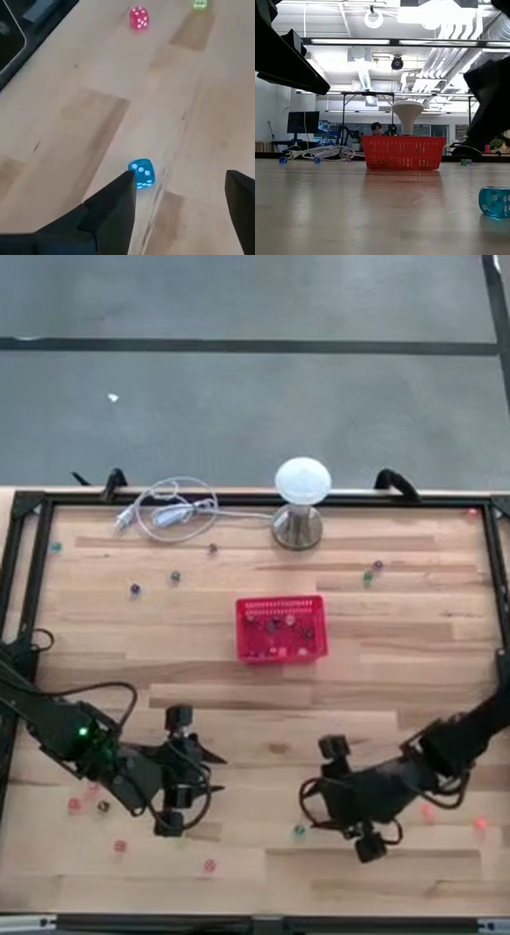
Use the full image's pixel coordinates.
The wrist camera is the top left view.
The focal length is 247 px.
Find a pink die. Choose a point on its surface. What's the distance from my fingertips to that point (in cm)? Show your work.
Where the fingertips would meet: pixel (184, 178), depth: about 10.9 cm
Pink die: pixel (139, 17), depth: about 21.5 cm
Forward = object depth - fingertip depth = 21.5 - 10.9 = 10.6 cm
Right of the fingertips: about -2.9 cm
Down from the fingertips: about -12.3 cm
Distance = sqrt(forward^2 + right^2 + down^2) = sqrt(10.6^2 + (-2.9)^2 + (-12.3)^2) = 16.5 cm
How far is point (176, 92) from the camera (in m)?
0.19
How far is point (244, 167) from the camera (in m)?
0.16
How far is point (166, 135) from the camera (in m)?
0.17
